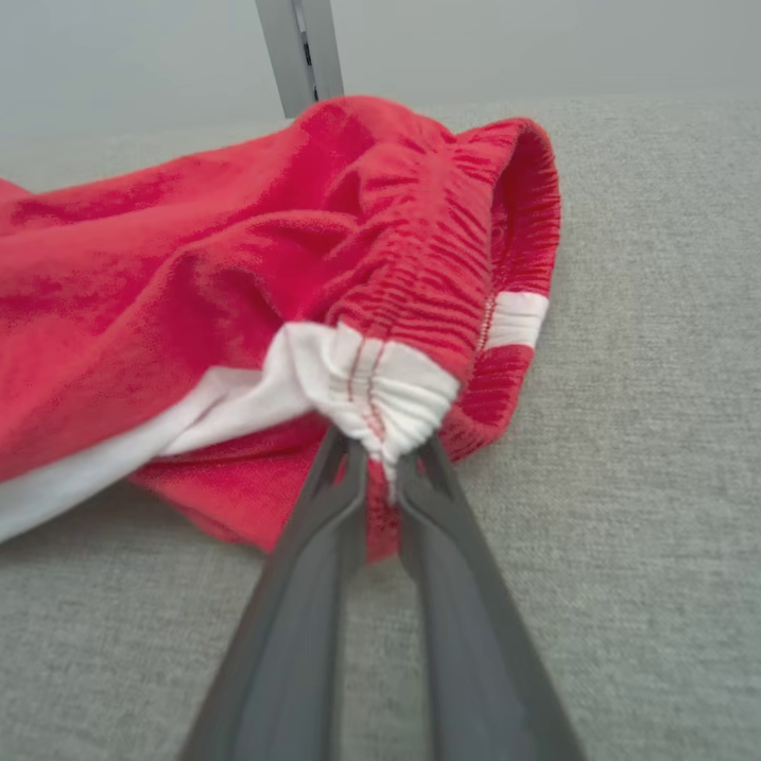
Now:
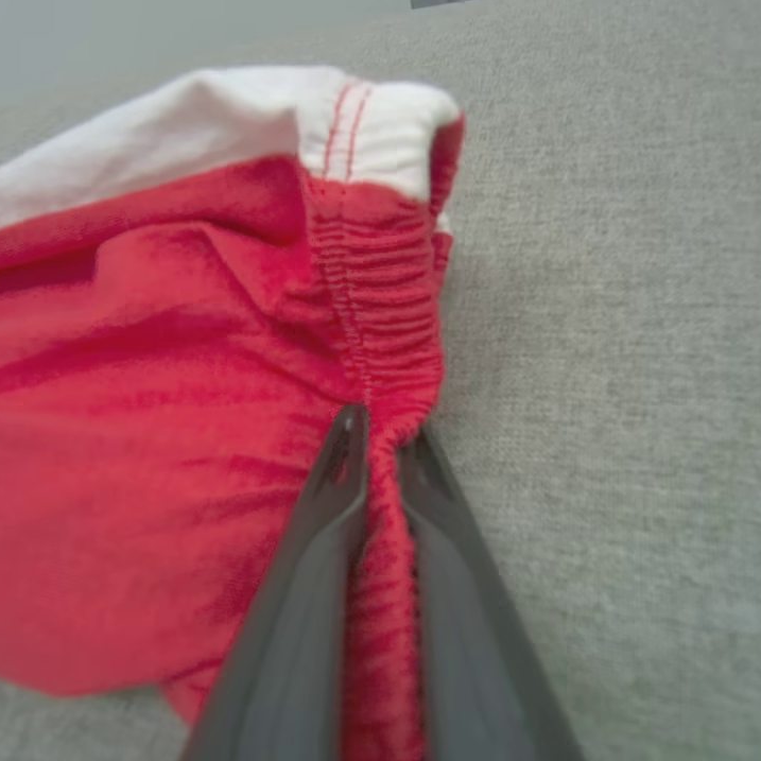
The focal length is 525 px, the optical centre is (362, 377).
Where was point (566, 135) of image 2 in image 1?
hidden
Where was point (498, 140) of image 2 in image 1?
hidden
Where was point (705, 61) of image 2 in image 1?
hidden
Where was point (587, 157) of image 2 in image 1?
hidden
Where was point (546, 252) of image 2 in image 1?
hidden
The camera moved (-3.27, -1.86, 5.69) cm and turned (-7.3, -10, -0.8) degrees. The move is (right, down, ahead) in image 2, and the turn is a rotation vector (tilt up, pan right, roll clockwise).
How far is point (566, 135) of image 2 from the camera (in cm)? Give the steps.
Same point in image 1: hidden, so can't triangulate
Depth ≈ 13.6 cm
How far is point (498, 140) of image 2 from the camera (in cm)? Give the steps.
Same point in image 1: hidden, so can't triangulate
Depth ≈ 14.3 cm
